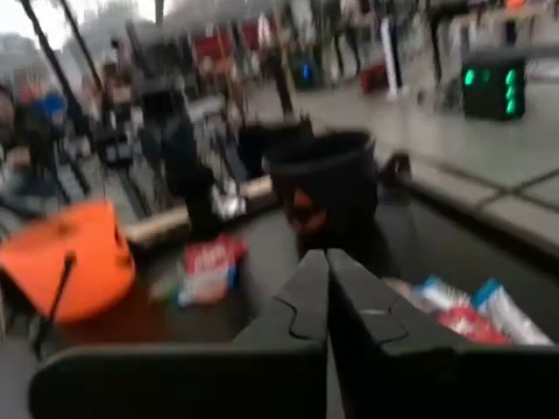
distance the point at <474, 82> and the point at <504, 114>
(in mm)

approx. 405 millimeters

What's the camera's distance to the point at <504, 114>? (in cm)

approx. 311.0 centimeters

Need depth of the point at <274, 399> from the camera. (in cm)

approx. 3.6 centimeters

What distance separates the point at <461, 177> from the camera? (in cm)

approx. 246.6 centimeters

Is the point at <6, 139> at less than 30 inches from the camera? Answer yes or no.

no

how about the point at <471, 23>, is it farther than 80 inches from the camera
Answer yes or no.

yes

